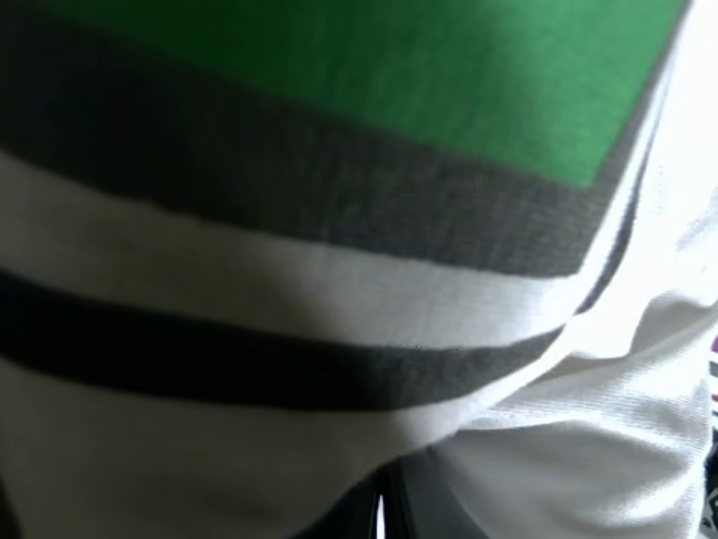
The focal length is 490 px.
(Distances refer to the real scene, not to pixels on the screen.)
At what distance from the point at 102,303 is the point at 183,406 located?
19 mm

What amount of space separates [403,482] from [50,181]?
0.06m

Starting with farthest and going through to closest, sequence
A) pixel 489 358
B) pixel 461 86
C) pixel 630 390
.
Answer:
1. pixel 630 390
2. pixel 489 358
3. pixel 461 86

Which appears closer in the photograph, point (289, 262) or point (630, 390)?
point (289, 262)

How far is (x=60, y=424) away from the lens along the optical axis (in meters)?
0.07

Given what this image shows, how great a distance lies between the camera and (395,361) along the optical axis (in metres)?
0.07

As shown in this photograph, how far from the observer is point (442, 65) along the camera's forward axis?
0.189 feet

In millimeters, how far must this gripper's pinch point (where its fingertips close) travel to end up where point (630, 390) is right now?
62

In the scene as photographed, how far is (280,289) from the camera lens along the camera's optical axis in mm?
65

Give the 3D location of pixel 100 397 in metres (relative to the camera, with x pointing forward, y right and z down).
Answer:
(0.070, -0.036, 0.018)

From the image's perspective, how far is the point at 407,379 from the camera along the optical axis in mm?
77

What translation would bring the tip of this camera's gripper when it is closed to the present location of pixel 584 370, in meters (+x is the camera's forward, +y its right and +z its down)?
(0.015, 0.049, -0.010)

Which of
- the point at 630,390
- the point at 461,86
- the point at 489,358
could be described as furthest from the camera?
the point at 630,390

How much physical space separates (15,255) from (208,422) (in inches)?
1.34

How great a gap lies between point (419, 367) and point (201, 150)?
4.5cm

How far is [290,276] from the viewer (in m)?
0.07

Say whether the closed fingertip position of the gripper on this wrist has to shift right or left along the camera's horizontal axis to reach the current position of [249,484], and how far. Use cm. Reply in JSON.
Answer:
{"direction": "left", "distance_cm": 2.1}

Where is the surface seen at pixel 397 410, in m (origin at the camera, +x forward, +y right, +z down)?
(0.079, 0.006, 0.023)

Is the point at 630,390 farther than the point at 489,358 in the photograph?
Yes

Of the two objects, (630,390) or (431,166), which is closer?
(431,166)

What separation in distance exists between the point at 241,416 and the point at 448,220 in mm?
42

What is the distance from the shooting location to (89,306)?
0.06 metres

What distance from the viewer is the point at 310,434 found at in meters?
0.08

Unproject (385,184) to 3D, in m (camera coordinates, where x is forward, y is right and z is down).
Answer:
(0.063, 0.003, -0.011)

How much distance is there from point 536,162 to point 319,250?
32 mm

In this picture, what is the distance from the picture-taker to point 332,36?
5.4 cm
